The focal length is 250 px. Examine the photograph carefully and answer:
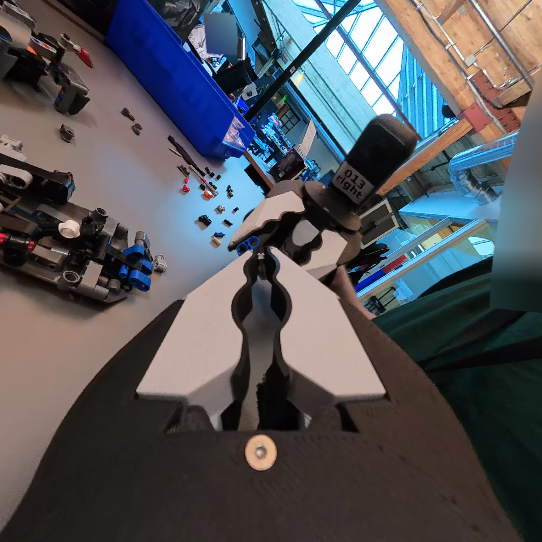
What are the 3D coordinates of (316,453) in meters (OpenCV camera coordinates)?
(0.009, 0.035, 0.048)

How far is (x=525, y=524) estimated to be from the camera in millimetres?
134

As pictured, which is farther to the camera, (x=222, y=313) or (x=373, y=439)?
(x=222, y=313)

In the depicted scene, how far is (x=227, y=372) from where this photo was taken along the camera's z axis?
0.067 m

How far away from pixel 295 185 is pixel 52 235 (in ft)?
0.652

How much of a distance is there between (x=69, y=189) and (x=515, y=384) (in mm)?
319

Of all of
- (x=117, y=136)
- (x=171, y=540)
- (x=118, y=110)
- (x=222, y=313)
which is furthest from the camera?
(x=118, y=110)

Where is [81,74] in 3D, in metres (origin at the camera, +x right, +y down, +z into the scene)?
(-0.240, -0.247, 0.315)

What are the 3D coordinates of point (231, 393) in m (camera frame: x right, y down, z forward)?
(-0.011, 0.035, 0.070)

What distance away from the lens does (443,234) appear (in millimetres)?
4957

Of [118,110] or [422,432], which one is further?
[118,110]

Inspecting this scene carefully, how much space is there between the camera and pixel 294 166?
6.540 feet

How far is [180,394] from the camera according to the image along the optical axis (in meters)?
0.062

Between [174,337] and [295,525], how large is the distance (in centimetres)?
5.4

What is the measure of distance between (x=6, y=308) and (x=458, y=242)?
4824 millimetres

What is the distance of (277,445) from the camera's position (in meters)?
0.050

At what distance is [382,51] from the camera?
5162 mm

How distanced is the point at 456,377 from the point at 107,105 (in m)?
0.482

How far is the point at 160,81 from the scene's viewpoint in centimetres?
48.3

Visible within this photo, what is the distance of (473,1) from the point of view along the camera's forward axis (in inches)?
101.17

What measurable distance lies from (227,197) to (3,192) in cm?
38.2

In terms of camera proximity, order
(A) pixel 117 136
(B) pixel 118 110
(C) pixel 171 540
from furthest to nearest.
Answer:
(B) pixel 118 110 > (A) pixel 117 136 > (C) pixel 171 540
